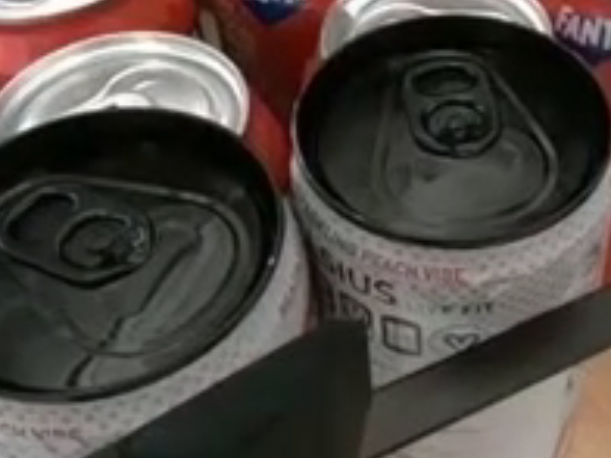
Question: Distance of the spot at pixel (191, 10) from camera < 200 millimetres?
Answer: nope

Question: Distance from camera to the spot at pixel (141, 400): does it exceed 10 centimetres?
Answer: yep

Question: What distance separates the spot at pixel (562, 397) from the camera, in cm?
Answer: about 20.0 centimetres

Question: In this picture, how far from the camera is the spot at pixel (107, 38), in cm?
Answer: about 23.9 centimetres

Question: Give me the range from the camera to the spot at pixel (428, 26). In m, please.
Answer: about 0.181 metres

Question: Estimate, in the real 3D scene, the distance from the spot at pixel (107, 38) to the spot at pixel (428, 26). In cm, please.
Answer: about 8.7 centimetres

